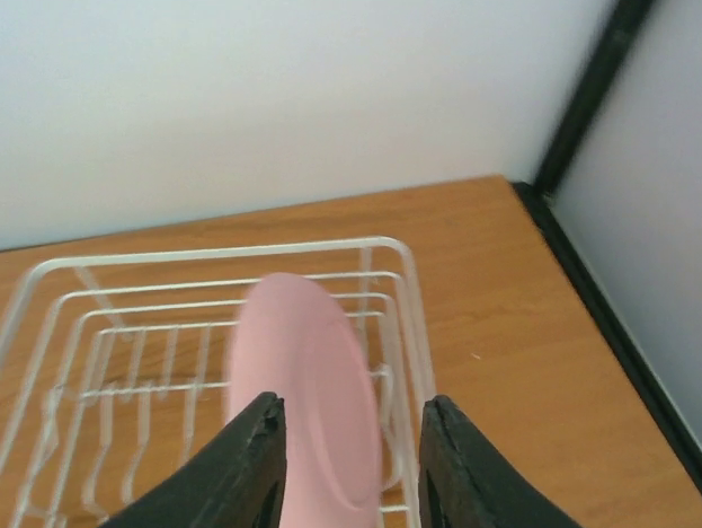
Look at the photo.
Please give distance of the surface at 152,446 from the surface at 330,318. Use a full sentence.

The vector from the surface at 152,446 to the surface at 330,318 has a length of 21.2cm.

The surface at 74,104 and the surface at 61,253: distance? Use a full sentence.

The direct distance between the surface at 74,104 and the surface at 61,253 works out to 18.7cm.

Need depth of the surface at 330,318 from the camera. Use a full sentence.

The distance between the camera and the surface at 330,318 comes out to 30.7cm.

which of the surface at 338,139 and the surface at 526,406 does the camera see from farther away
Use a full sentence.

Out of the surface at 338,139 and the surface at 526,406, the one further from the camera is the surface at 338,139.

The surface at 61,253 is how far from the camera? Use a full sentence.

Looking through the camera, the surface at 61,253 is about 50.4cm away.

